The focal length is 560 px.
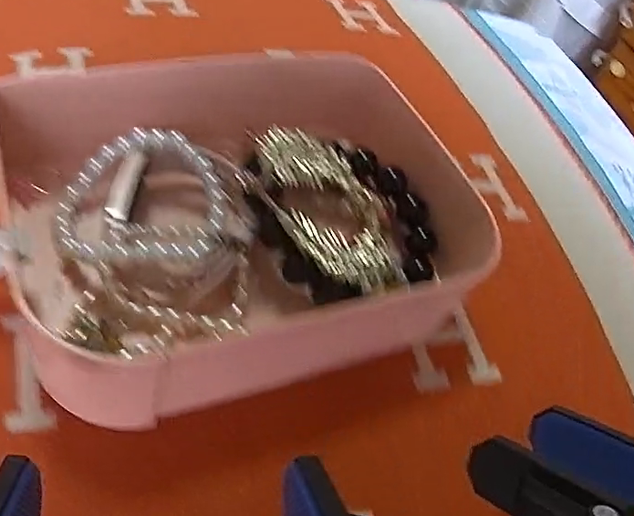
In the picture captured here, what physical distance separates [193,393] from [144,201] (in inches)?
3.66

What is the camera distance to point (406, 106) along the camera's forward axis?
0.244 metres

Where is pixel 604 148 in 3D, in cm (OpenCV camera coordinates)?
(23.0, -8.7, 39.4)

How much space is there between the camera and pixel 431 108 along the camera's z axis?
0.335m

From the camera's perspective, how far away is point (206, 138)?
0.803 ft

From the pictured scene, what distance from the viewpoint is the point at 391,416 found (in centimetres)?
20.0

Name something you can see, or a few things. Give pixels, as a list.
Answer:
- pearl bracelet (142, 215)
- pink tray (452, 278)
- gold bracelet (326, 205)

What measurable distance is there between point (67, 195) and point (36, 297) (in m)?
0.045

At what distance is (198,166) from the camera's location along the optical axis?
0.714 ft

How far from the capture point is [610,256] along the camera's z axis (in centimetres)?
30.8

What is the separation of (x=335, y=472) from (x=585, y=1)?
4.117ft

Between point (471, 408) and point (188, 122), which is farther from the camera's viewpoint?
point (188, 122)

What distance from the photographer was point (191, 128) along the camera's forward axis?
0.238 metres

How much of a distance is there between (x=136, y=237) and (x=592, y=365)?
217 mm

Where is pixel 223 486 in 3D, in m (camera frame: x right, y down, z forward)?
(-0.027, 0.072, 0.166)

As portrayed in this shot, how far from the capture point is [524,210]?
302 millimetres

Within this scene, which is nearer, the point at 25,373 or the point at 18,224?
the point at 25,373

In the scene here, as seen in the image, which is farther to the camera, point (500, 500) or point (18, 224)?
point (18, 224)
